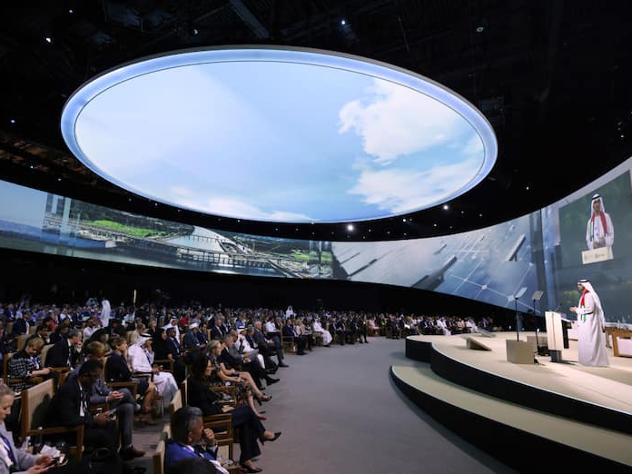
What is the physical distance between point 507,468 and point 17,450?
12.2 ft

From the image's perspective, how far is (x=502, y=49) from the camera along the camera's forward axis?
24.3ft

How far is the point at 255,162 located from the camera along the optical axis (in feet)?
25.4

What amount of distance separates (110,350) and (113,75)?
373cm

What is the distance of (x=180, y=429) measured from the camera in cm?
211

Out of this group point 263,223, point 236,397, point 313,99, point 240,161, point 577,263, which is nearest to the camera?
point 236,397

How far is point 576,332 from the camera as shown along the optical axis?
9634 millimetres

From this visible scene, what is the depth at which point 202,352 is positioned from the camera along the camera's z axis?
358 cm

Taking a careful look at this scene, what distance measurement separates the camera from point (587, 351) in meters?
5.70

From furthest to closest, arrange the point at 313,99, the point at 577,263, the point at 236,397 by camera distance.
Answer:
the point at 577,263 > the point at 313,99 > the point at 236,397

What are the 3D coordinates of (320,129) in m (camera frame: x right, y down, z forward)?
(0.06, -1.87, 6.44)

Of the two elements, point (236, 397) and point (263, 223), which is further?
point (263, 223)

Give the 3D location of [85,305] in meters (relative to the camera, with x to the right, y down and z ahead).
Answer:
(-9.21, 2.74, 14.56)

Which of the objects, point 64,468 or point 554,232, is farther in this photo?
point 554,232

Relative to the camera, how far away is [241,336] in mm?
7375

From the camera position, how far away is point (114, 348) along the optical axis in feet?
14.5

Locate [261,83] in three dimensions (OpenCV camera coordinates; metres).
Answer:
(-0.76, -2.12, 5.07)

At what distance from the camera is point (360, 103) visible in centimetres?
566

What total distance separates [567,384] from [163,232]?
15.4m

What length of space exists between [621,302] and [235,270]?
47.5 ft

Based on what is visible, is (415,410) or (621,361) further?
(621,361)

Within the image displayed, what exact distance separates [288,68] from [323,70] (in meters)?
0.46

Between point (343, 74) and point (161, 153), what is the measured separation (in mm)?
4276
